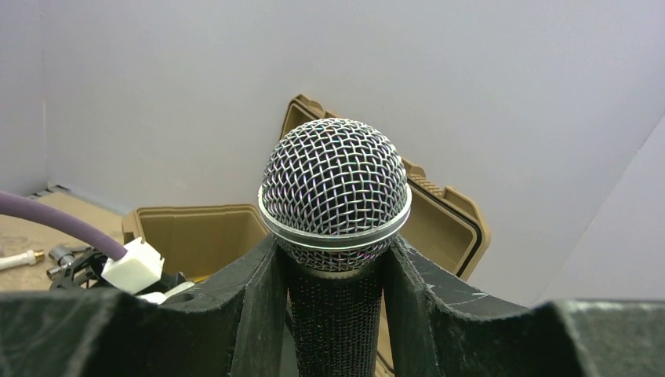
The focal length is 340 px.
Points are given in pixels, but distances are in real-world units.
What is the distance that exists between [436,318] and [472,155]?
0.611m

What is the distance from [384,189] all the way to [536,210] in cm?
65.1

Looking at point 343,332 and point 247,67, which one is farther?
point 247,67

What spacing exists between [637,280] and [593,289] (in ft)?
0.263

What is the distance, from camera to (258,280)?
8.6 centimetres

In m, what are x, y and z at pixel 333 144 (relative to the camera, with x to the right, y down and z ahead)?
(-0.002, -0.015, 0.103)

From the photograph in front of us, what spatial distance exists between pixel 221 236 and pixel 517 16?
0.654 meters

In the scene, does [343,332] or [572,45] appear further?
[572,45]

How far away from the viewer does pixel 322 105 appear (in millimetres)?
650

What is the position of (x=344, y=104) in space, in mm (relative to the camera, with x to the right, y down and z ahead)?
(11, -166, 642)

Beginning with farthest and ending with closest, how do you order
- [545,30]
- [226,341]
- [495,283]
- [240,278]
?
[495,283]
[545,30]
[240,278]
[226,341]

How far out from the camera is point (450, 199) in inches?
14.91

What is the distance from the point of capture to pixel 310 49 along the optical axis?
2.030 ft

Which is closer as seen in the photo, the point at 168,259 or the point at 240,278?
the point at 240,278

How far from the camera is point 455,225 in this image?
0.381 meters

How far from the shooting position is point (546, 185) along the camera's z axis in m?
0.621

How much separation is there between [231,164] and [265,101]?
0.163 m

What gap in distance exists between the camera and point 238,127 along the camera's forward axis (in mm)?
708

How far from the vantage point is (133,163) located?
798 mm

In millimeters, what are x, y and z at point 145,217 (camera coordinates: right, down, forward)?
(-332, 41, 580)

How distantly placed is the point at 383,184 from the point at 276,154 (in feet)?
0.119

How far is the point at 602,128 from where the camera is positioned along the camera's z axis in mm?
570

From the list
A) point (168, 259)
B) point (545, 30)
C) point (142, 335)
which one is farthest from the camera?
point (168, 259)
